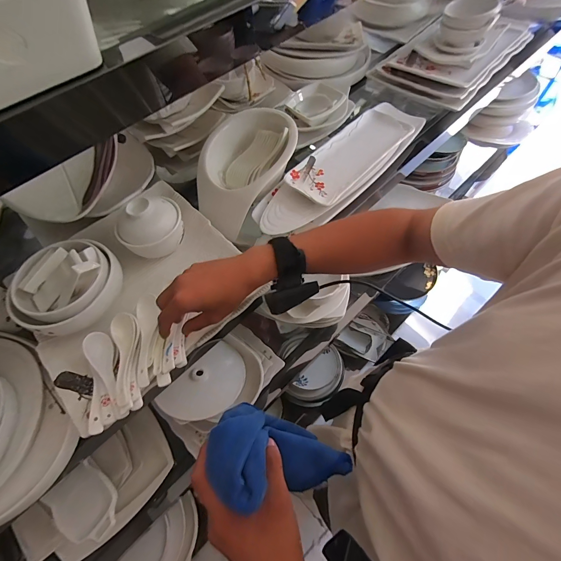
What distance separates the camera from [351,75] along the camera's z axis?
0.81 m

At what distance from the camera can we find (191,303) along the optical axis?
34.9 cm

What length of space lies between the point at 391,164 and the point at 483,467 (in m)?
0.58

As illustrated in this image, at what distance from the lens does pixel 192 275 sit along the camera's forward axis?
0.36 meters

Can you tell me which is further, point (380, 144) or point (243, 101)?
point (243, 101)

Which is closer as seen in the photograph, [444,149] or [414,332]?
[444,149]

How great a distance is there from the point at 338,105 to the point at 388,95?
183 mm

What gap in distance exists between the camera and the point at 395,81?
2.469 ft

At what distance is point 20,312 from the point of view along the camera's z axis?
409 mm

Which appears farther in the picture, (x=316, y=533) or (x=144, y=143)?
(x=316, y=533)

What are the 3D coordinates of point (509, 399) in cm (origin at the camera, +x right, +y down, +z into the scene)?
(15.5, 8.0, 20.2)

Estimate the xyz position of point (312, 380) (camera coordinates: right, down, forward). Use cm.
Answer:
(11.6, 35.9, 107.3)

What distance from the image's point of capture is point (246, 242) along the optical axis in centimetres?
87.5

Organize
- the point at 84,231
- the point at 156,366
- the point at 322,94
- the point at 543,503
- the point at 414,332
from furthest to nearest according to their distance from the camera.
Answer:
the point at 414,332, the point at 322,94, the point at 84,231, the point at 156,366, the point at 543,503

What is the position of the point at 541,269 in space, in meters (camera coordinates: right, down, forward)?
(0.196, -0.008, 0.225)

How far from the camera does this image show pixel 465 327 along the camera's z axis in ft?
0.98

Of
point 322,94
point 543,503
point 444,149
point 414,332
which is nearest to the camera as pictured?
point 543,503

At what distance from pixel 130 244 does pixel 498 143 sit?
4.246 feet

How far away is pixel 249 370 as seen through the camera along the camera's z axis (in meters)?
0.73

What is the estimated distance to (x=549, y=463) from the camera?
16.9 centimetres

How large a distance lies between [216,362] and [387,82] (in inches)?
32.27

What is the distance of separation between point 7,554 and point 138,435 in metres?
0.32

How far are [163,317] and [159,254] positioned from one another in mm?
171
